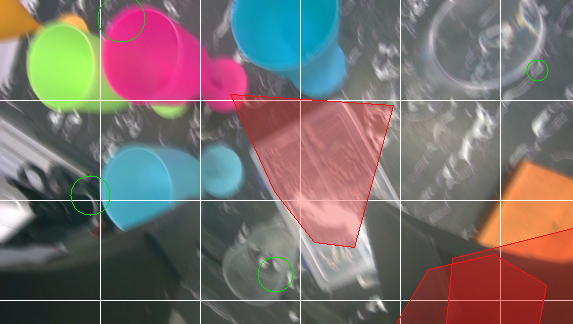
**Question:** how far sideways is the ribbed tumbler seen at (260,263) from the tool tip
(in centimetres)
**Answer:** Left: 3.4 cm.

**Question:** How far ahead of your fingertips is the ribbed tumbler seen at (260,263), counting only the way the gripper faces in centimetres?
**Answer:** 7.4 cm.

